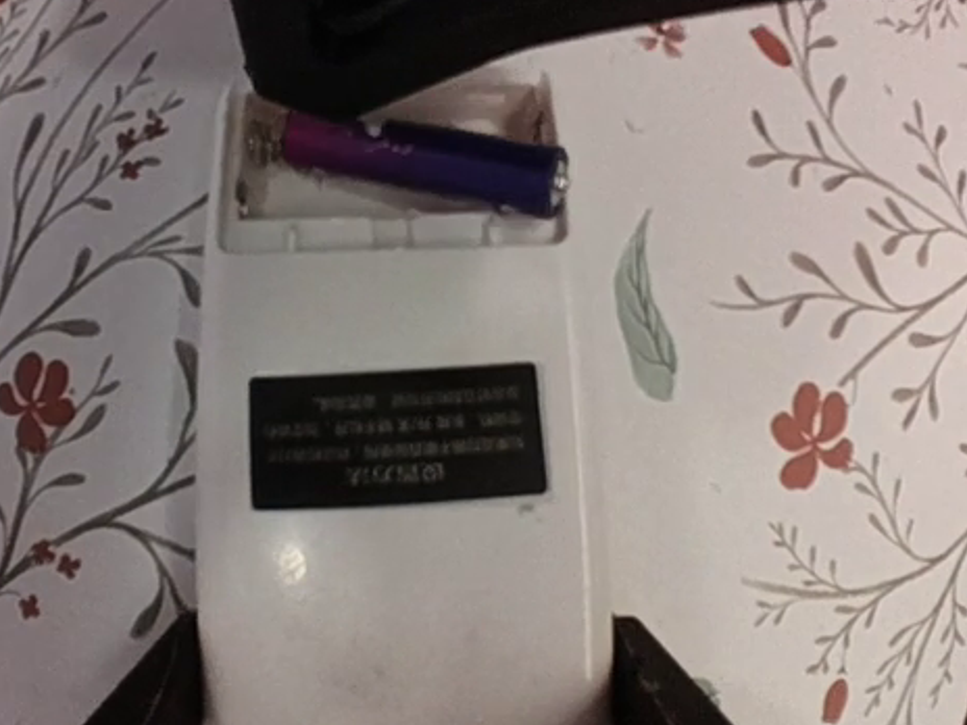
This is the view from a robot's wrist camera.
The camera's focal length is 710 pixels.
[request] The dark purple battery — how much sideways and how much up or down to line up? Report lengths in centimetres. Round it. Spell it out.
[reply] zero centimetres left and six centimetres up
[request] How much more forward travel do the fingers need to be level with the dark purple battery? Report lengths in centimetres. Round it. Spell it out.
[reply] four centimetres
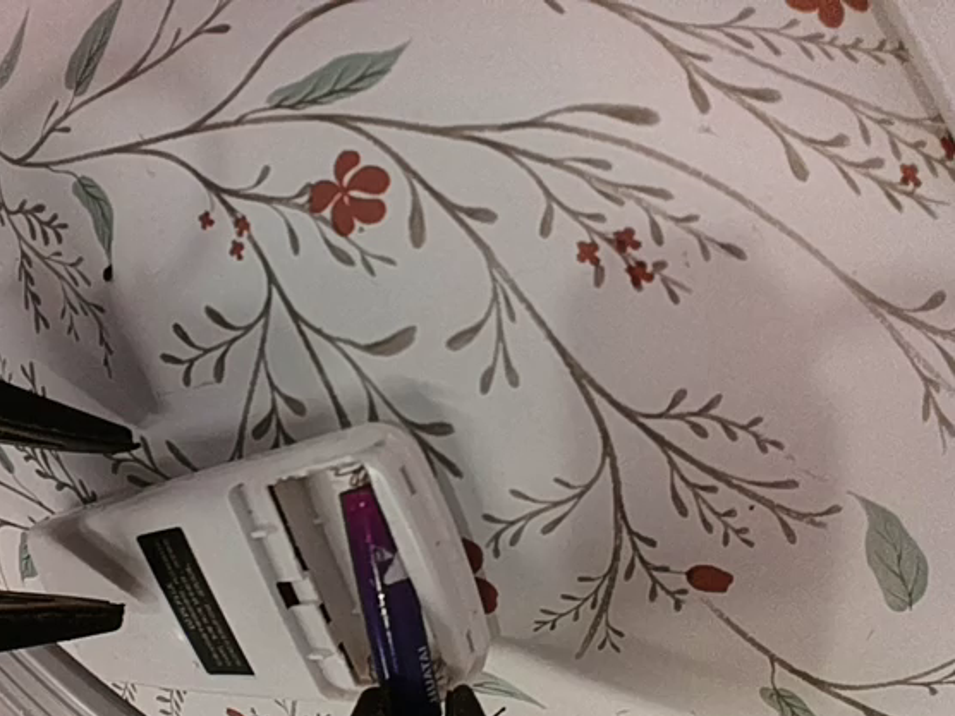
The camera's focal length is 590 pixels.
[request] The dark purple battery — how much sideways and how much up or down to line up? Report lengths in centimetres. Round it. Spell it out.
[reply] zero centimetres left and two centimetres up
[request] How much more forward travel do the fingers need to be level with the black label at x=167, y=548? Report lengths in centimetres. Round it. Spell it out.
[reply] three centimetres
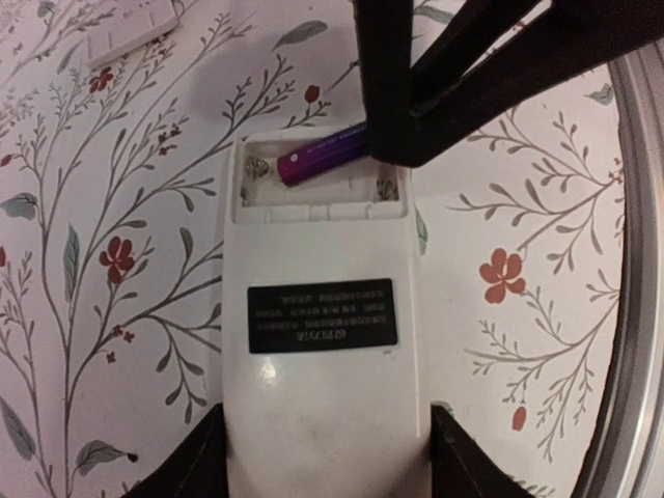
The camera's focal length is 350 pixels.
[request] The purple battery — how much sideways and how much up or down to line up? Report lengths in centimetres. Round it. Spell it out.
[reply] zero centimetres right and seven centimetres up
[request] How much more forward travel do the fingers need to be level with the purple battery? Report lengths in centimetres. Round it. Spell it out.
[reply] four centimetres
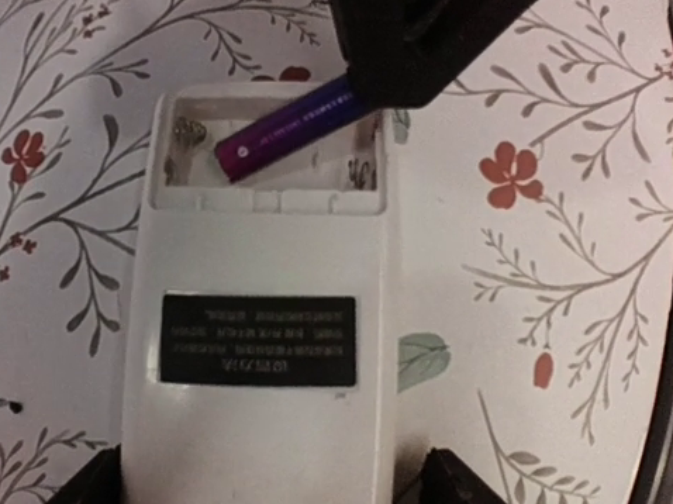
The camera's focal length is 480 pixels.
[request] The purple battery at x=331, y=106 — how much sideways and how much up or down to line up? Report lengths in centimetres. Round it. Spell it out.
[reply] one centimetre right and seven centimetres up
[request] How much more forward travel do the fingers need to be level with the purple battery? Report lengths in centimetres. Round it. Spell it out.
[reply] four centimetres
